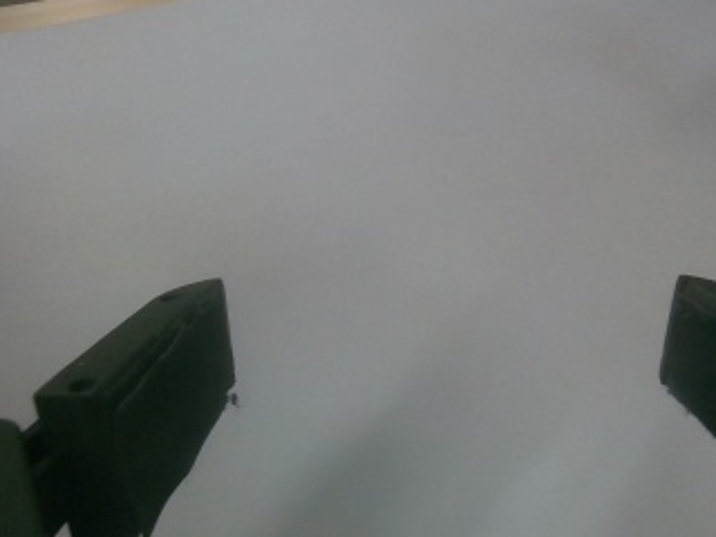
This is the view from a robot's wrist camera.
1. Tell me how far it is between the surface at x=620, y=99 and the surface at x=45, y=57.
35.4 cm
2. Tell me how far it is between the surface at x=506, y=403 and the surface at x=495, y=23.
31.5 cm
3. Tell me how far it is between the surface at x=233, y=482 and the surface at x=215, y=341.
7.0 cm
